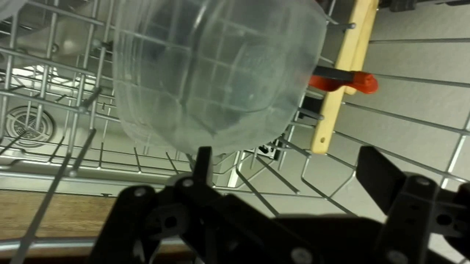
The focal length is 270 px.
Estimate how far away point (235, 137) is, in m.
0.222
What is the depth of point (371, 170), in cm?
14.6
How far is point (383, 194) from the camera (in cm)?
13.4
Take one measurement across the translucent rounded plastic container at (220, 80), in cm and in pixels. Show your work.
True size ≈ 15.9 cm
Edges: (113, 77), (310, 77)
Apparent size = 310 - 113 = 197 px
